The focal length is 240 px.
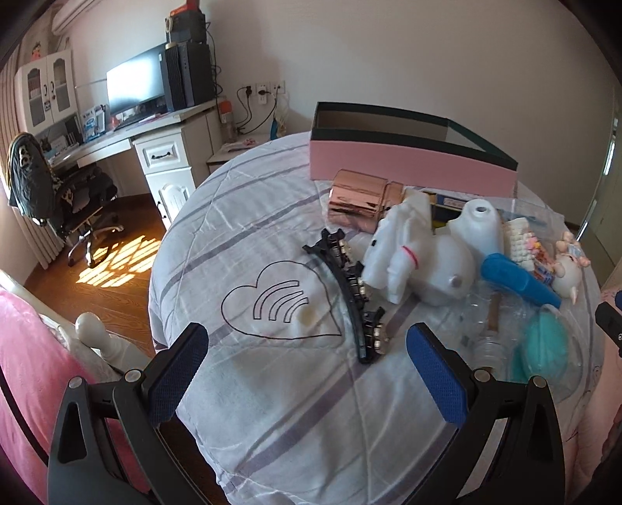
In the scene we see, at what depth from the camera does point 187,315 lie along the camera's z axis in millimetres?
132

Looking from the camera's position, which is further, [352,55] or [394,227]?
[352,55]

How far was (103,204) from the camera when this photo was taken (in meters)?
1.126

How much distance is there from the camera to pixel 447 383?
0.217 feet

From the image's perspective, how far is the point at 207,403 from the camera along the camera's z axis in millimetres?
94

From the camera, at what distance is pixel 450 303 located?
12.7 cm

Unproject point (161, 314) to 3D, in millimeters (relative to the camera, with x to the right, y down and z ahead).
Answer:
(-101, 41, 143)

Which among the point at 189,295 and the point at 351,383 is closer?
the point at 351,383

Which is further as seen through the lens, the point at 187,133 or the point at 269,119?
the point at 269,119

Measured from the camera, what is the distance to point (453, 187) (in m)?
0.245

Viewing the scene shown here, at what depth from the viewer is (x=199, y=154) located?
1.003 metres

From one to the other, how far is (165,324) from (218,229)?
0.090 meters

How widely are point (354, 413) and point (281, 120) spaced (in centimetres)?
138.0

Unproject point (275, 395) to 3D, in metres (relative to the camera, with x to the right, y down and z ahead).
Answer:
(-0.014, 0.066, 0.098)

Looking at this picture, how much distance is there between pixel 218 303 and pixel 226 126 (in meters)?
1.362

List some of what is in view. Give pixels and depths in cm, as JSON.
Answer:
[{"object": "shiny rose-gold cylinder", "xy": [356, 196], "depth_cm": 17.1}, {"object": "long black toothed hair clip", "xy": [352, 295], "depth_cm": 13.0}, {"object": "white toy dog", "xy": [400, 249], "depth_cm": 11.2}]

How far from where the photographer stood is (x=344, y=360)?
0.362ft

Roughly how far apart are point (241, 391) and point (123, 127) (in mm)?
1699
